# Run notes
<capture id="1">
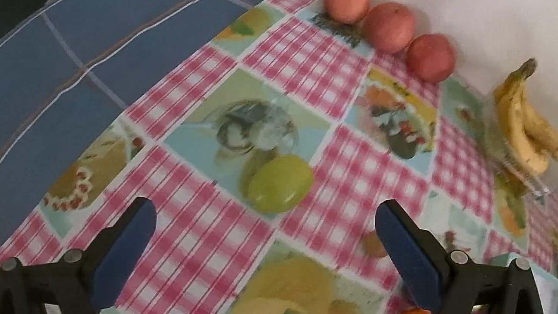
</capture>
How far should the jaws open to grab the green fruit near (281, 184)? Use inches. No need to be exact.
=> 2 inches
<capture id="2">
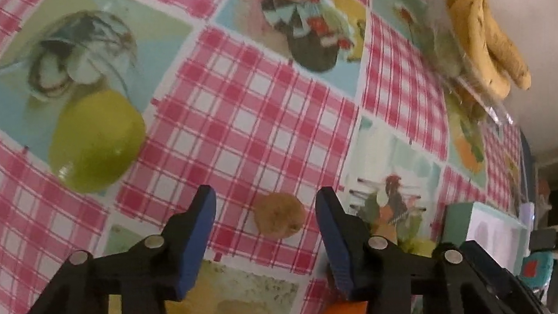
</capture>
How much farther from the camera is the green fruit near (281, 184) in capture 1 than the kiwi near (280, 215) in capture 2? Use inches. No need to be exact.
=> 2 inches
